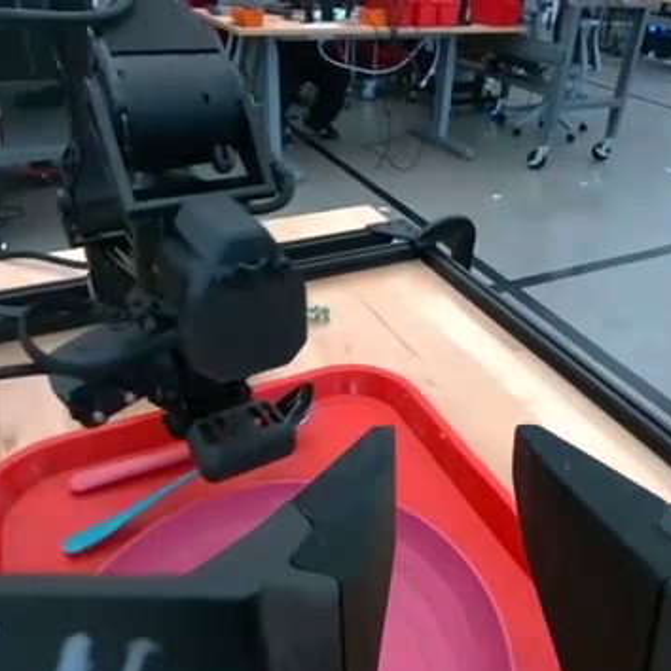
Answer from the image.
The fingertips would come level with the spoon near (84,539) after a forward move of 24cm.
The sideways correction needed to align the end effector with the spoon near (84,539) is 22cm to the left.
